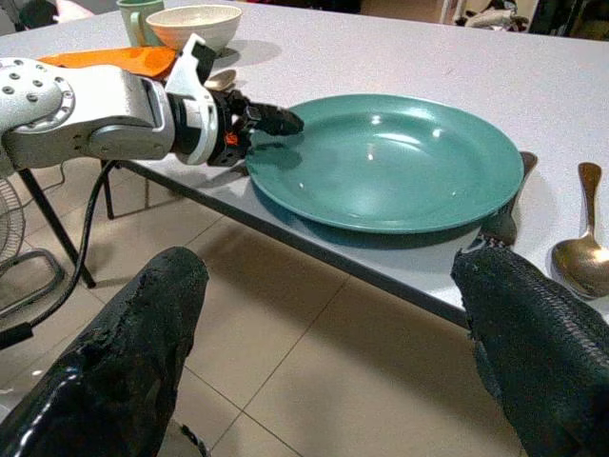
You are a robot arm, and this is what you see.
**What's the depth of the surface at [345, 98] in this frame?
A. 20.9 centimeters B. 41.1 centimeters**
B

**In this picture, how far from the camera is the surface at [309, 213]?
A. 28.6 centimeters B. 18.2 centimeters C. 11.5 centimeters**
A

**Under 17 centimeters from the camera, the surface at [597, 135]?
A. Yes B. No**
B

